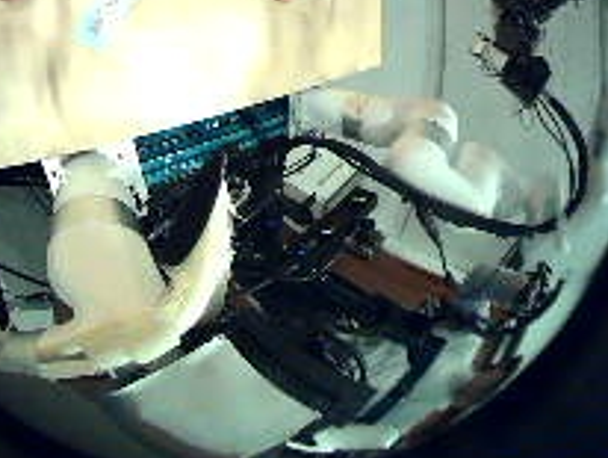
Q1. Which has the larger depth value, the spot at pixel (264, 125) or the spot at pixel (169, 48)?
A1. spot at pixel (264, 125)

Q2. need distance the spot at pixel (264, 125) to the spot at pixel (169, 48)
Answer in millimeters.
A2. 266

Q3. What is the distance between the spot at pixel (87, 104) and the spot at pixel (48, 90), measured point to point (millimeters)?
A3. 48

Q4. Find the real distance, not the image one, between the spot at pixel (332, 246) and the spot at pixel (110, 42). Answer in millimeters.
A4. 324

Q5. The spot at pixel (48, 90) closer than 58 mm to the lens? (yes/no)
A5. No

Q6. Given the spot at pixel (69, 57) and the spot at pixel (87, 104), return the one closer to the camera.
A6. spot at pixel (69, 57)

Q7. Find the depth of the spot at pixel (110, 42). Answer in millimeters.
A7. 117

